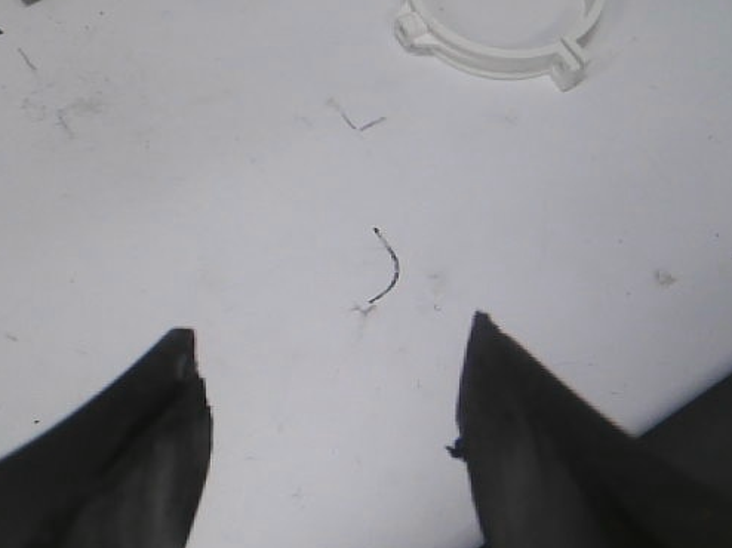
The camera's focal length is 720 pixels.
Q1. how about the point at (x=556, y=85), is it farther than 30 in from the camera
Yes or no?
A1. no

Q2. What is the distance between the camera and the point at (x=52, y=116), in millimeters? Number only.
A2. 397

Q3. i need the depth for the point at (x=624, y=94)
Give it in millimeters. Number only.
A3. 421

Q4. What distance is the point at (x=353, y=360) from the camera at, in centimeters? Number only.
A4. 35.4

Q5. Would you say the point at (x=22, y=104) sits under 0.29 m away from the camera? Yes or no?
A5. no

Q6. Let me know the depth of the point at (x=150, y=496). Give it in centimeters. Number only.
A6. 9.0

